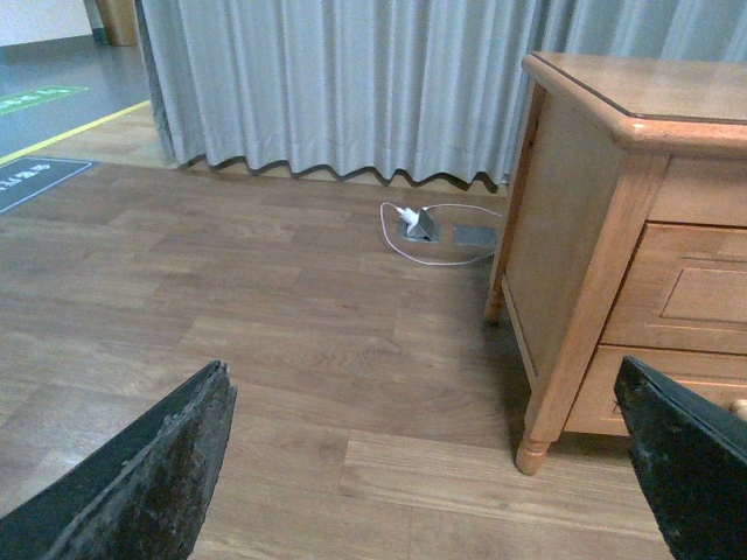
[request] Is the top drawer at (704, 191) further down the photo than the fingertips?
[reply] No.
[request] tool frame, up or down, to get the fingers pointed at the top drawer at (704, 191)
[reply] The gripper should go down.
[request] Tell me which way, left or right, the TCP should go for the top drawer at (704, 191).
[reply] Right, as far as I can tell.
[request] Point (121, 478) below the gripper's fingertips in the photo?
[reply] Yes.
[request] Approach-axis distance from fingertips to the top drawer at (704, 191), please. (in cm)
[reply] Approx. 32 centimeters.
